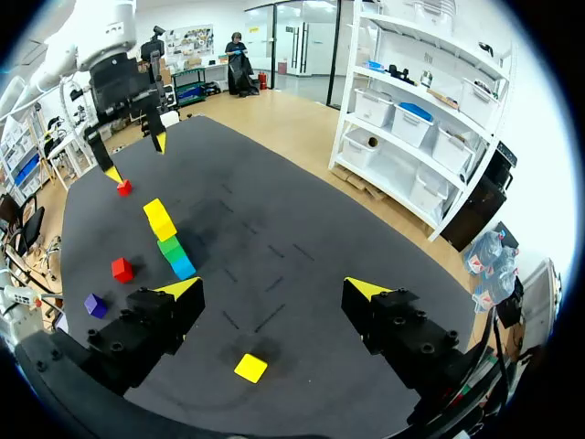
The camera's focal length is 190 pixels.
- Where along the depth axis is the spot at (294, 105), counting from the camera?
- 2850 millimeters.
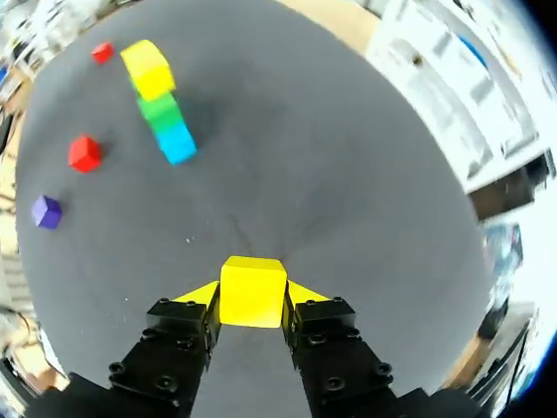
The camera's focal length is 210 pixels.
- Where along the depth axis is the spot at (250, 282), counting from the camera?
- 96 millimeters.
